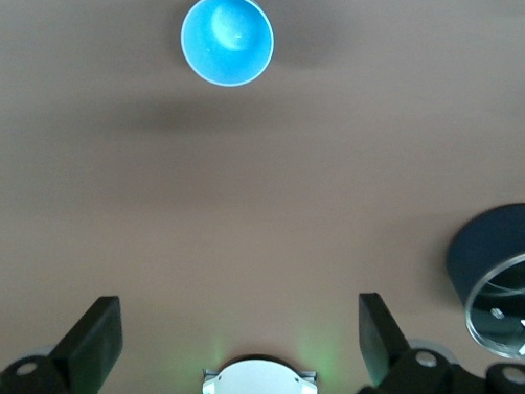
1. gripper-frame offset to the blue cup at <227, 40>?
You'd move 1.1 in left, 5.6 in up and 10.2 in forward.
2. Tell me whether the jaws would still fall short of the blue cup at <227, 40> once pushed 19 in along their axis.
no
